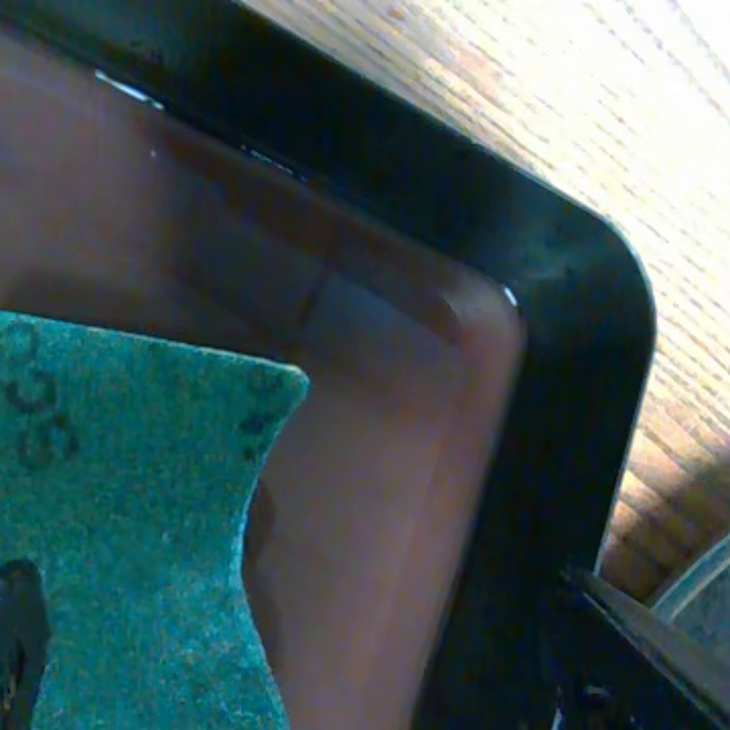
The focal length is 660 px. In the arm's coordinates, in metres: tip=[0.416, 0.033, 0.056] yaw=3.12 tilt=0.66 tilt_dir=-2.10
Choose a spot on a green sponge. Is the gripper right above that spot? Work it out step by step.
Green sponge: at (108, 505)
Spot straight below the gripper: (221, 555)
Offset right in the picture ≈ -0.022 m
Offset up in the picture ≈ 0.011 m
Picture right, in the arm's axes = (cos(yaw), sin(yaw)) = (cos(3.12), sin(3.12)) = (-1.000, 0.022)
Picture up, in the arm's axes = (-sin(yaw), cos(yaw)) = (-0.022, -1.000)
Move = offset right × picture right + offset up × picture up = -0.022 × (-1.000, 0.022) + 0.011 × (-0.022, -1.000) = (0.022, -0.011) m
Target = tip + move = (0.416, 0.033) + (0.022, -0.011) = (0.438, 0.022) m
Length of the move = √(0.022² + (-0.011)²) = 0.025 m
Lined up (within 0.02 m)? 0.025 ≥ 0.02, so no
